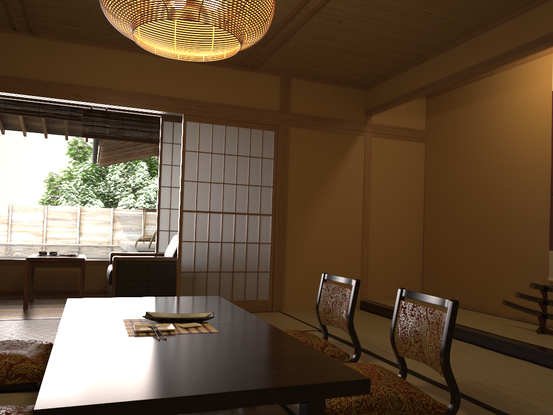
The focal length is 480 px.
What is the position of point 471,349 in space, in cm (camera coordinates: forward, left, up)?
(355, -144, -98)

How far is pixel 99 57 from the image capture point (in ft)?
14.4

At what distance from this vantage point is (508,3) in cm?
340

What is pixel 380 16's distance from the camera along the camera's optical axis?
12.0 feet

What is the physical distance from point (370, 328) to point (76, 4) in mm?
3557

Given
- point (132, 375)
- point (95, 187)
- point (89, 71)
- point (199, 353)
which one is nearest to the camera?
point (132, 375)

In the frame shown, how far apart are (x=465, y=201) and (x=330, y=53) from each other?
6.91 feet

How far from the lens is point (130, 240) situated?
469 inches

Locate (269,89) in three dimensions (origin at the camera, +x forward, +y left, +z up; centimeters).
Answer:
(498, 7, 132)

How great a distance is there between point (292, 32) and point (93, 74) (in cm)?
186

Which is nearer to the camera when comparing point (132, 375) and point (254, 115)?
point (132, 375)

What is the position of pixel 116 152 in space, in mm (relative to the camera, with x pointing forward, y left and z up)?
(9224, 3085, 1240)

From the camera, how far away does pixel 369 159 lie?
17.7 feet

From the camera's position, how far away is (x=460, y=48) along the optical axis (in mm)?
4032

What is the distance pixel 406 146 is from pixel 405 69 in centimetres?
109

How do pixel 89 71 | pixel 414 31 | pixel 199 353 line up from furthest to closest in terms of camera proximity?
1. pixel 89 71
2. pixel 414 31
3. pixel 199 353

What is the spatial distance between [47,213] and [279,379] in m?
11.1

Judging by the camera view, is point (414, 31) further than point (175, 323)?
Yes

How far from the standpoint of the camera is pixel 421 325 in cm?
240

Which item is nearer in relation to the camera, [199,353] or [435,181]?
[199,353]

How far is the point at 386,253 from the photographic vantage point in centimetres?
547

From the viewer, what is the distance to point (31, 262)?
15.3ft

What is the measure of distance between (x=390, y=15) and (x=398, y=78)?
127cm
